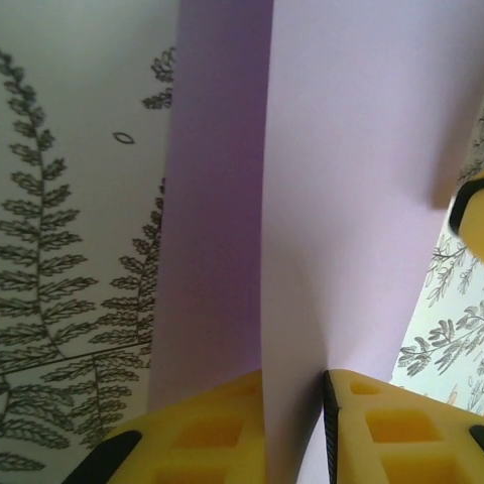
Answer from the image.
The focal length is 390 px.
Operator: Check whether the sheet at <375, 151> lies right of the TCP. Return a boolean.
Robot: true
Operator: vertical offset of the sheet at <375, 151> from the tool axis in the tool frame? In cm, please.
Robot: 4.9 cm up
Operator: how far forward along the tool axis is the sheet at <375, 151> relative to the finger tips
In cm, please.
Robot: 2.9 cm
